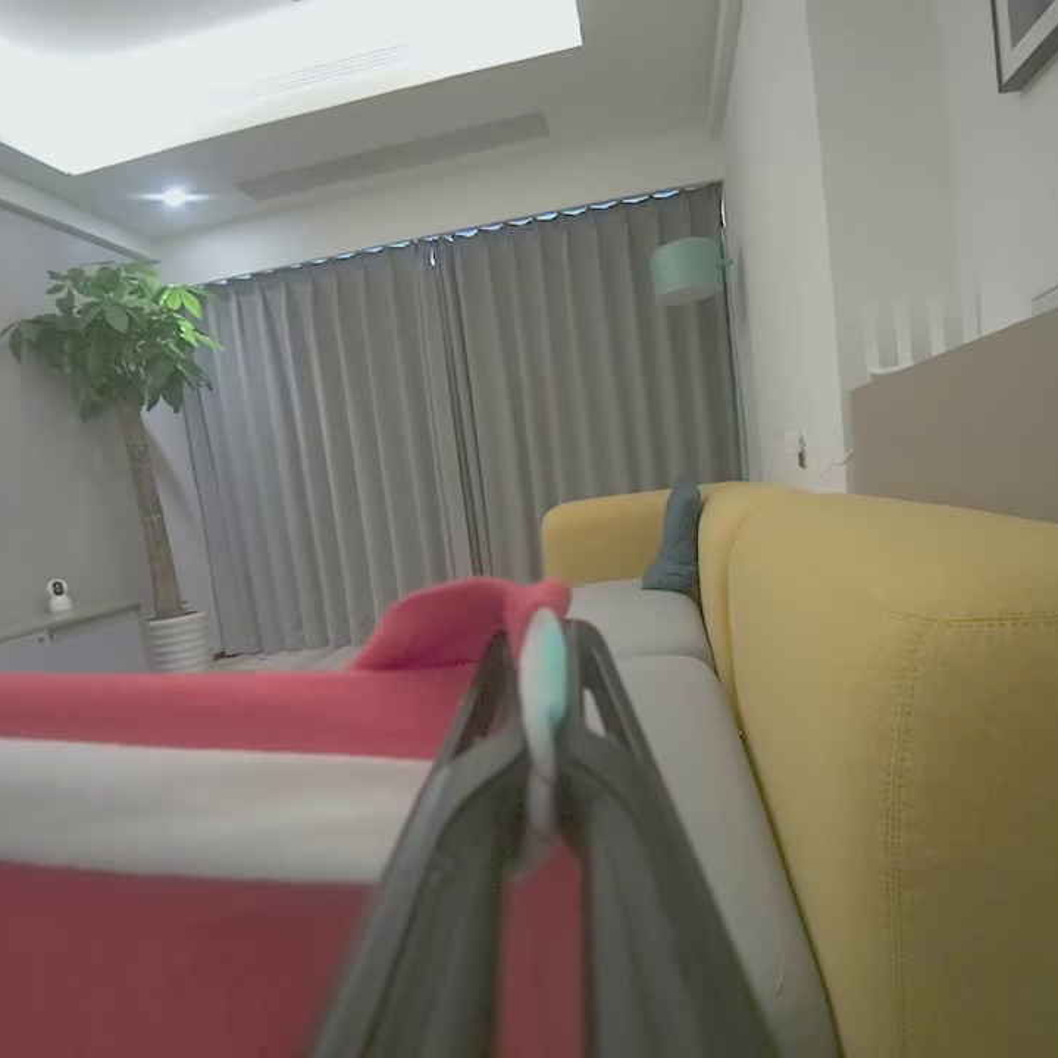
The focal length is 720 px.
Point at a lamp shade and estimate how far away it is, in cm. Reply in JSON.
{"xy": [688, 271], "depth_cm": 299.5}
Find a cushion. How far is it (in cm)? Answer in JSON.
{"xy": [678, 535], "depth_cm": 236.1}
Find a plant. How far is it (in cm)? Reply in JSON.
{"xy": [115, 338], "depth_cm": 309.9}
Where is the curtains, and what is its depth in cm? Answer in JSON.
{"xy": [450, 428], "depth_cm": 381.9}
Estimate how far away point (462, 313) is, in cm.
374.8
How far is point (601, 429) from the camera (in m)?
3.714
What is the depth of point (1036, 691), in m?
0.443
